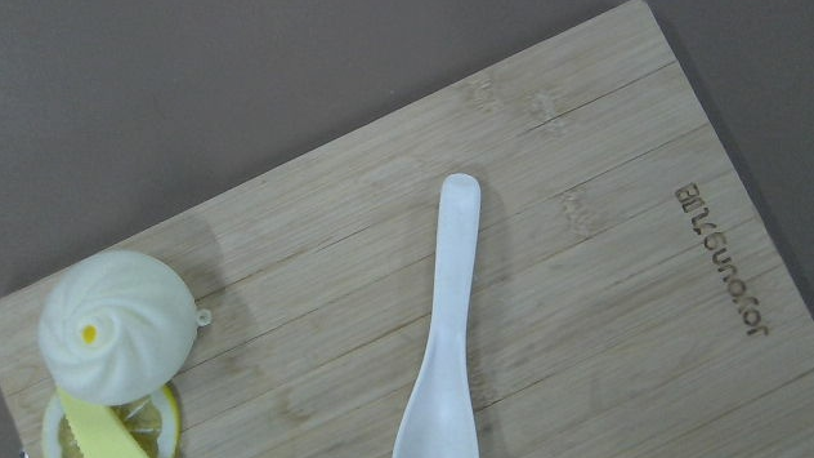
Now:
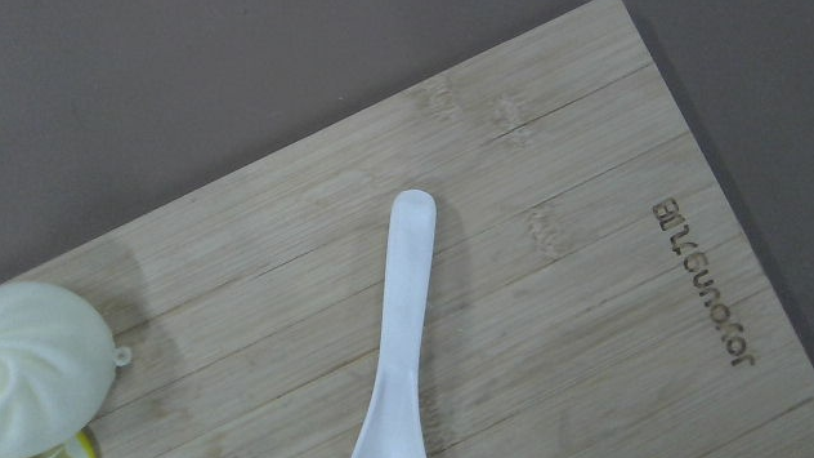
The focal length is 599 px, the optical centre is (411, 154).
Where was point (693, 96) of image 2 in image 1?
[713, 91]
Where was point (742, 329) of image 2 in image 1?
[757, 302]
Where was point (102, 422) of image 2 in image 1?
[183, 377]
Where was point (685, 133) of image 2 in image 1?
[705, 124]
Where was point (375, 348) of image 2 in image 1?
[426, 314]
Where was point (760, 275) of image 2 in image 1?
[774, 253]
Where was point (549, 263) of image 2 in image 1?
[581, 241]
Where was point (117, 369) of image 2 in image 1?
[199, 329]
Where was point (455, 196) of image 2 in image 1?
[497, 180]
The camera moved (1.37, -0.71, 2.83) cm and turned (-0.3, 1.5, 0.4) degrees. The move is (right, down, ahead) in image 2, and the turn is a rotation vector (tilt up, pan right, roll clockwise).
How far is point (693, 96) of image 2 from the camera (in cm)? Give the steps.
Same point in image 1: (713, 91)
Lens distortion: small
Corrected for the turn = (713, 91) rotated by (0.3, -1.5, -0.4) degrees = (693, 87)
Shift in y = 87 - 96 = -9 px, too small to triangulate
Estimated depth ~ 25.1 cm
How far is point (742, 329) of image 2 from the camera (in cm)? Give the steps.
Same point in image 1: (757, 302)
Lens distortion: small
Corrected for the turn = (757, 302) rotated by (0.3, -1.5, -0.4) degrees = (737, 294)
Shift in y = 294 - 329 = -35 px
Pixels from centre = 294 - 154 = 140 px
Depth = (focal length * move down - pixels from centre * move ahead) / shift = (599 * (-0.71) - 140 * 2.83) / (-35) = (-425.29 - 396.2) / (-35) = -821.49 / (-35) = 23.5 cm
